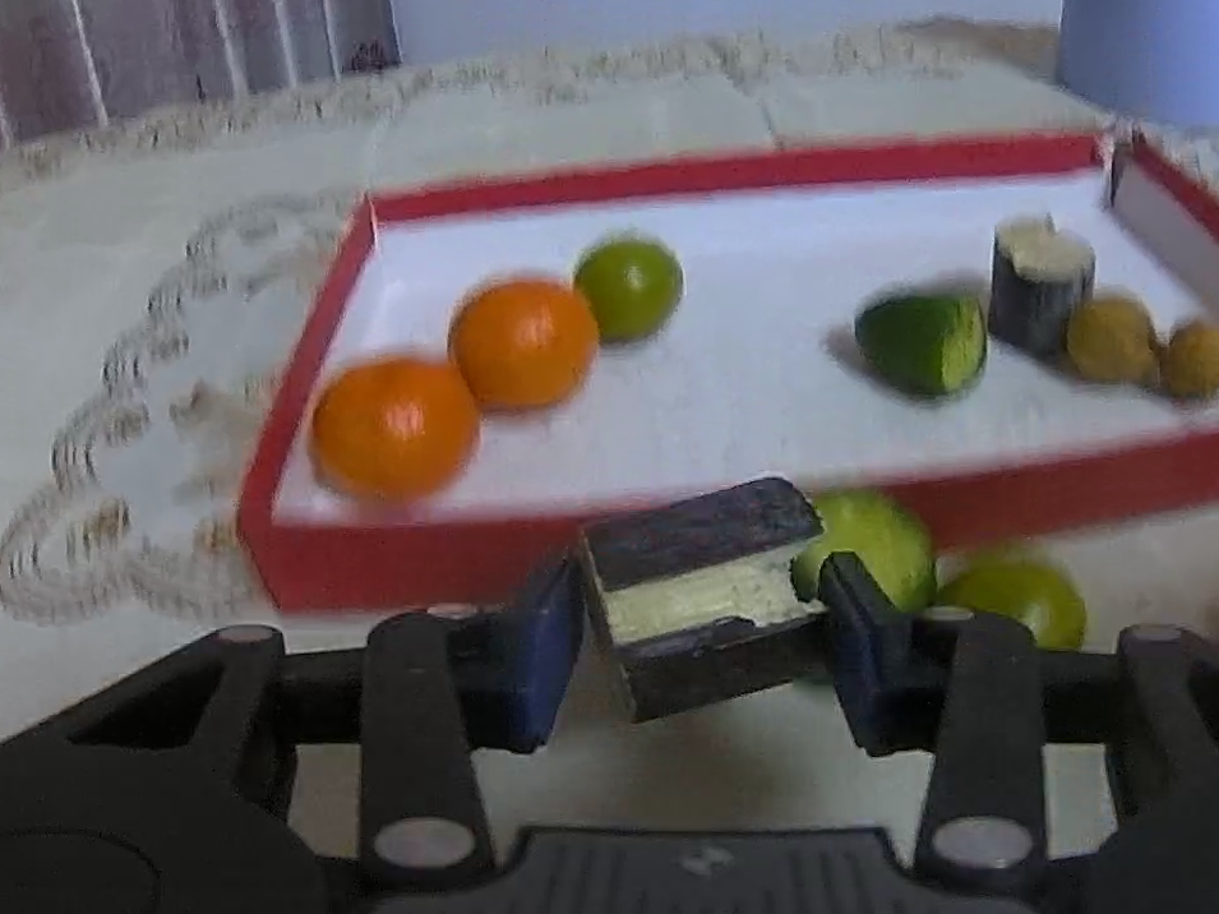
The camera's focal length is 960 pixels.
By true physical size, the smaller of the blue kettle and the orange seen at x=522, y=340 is the orange.
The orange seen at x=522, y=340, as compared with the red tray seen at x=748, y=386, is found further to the left in the image.
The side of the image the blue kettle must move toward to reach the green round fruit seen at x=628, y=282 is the left.
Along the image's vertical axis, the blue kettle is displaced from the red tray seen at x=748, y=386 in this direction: up.
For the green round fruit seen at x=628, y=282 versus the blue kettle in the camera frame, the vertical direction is down.
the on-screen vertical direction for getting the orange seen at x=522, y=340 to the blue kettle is up
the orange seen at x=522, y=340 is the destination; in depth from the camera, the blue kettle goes closer
